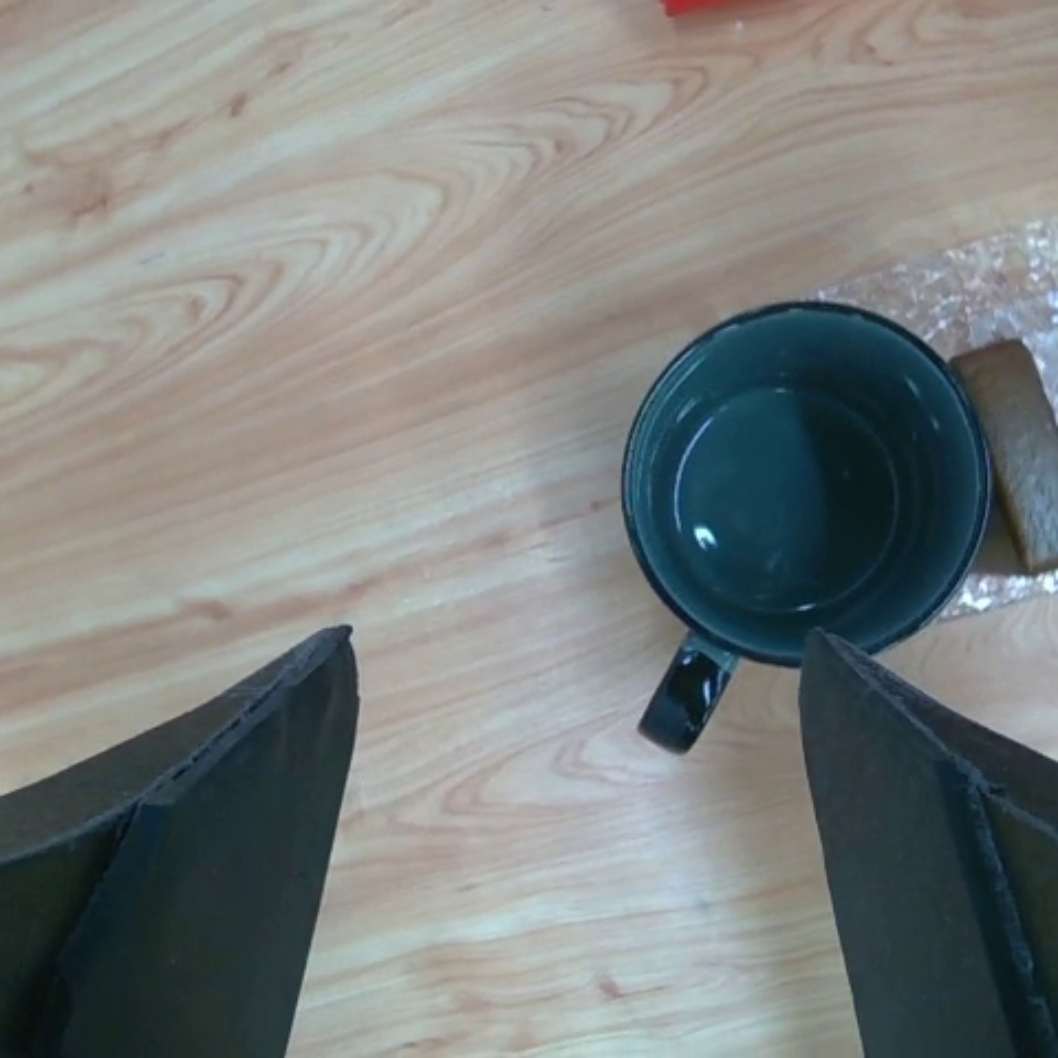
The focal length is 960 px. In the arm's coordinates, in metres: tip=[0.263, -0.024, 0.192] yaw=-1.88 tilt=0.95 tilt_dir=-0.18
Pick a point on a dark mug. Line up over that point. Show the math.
Dark mug: at (805, 474)
Going straight down, the gripper lands at: (671, 616)
Offset right in the picture: about 0.046 m
Offset up in the picture: about 0.048 m
Picture right, in the arm's axes = (cos(yaw), sin(yaw)) = (cos(-1.88), sin(-1.88)) = (-0.304, -0.953)
Picture up, in the arm's axes = (-sin(yaw), cos(yaw)) = (0.953, -0.304)
Move = offset right * picture right + offset up * picture up = 0.046 * (-0.304, -0.953) + 0.048 * (0.953, -0.304) = (0.032, -0.058) m
Target = tip + move = (0.263, -0.024) + (0.032, -0.058) = (0.295, -0.082) m
Length of the move = sqrt(0.032^2 + (-0.058)^2) = 0.066 m
Lined up already (within 0.02 m)? 0.066 >= 0.02, so no
